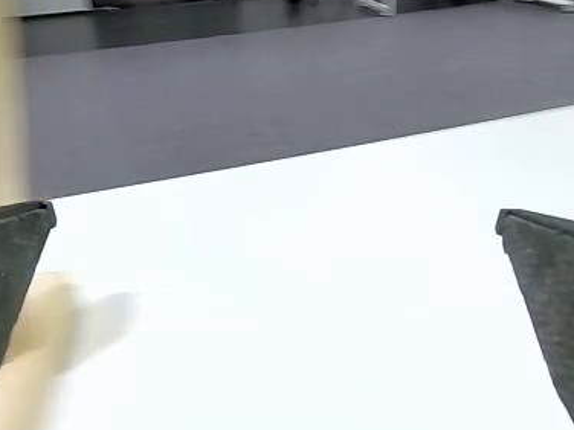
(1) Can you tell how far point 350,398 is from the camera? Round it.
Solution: About 0.24 metres from the camera.
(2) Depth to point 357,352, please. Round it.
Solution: Close to 0.26 metres.
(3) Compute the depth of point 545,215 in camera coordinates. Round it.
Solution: Maybe 0.09 metres.
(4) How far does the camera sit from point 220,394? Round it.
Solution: Roughly 0.24 metres.
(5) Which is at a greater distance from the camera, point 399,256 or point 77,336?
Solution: Point 399,256, by depth.
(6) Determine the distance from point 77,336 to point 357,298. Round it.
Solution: Best guess: 0.17 metres.
